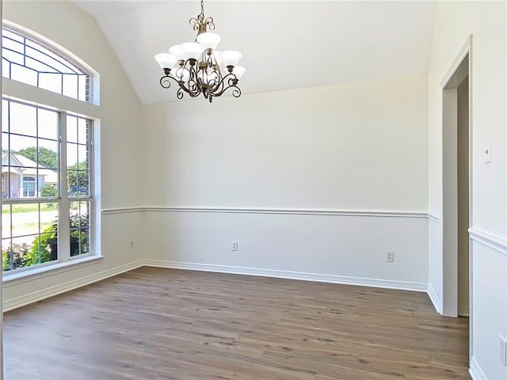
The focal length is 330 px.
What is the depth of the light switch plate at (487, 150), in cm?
186.1
